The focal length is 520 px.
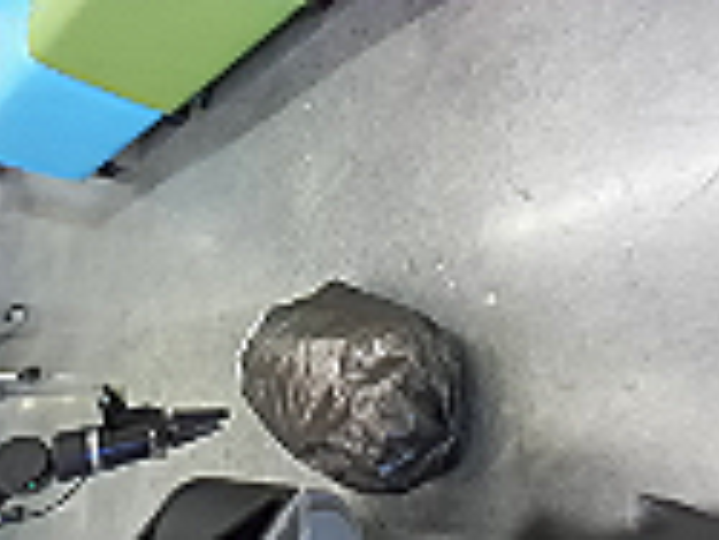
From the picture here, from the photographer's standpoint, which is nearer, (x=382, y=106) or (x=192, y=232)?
(x=382, y=106)

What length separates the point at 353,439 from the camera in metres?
0.673

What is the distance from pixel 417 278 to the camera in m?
0.909

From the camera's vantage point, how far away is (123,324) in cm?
165.2

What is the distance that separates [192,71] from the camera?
1312 millimetres

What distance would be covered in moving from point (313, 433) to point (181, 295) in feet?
2.809

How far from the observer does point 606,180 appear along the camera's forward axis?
2.349 ft

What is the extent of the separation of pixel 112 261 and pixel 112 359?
13.19 inches

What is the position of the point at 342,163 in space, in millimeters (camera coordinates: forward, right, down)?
(1095, -35, -224)

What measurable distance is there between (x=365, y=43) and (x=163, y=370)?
0.990 meters

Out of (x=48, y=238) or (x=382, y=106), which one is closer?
(x=382, y=106)

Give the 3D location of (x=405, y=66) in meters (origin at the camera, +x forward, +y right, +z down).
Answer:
(1.019, 0.092, -0.403)

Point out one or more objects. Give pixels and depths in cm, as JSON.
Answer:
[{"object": "grey floor", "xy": [606, 272], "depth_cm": 69.4}]

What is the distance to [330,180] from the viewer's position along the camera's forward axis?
111.2 centimetres

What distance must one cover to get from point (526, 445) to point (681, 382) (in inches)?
8.86

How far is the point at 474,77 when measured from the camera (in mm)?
900

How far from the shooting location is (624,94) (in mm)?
721

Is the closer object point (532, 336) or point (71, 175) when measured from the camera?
point (532, 336)
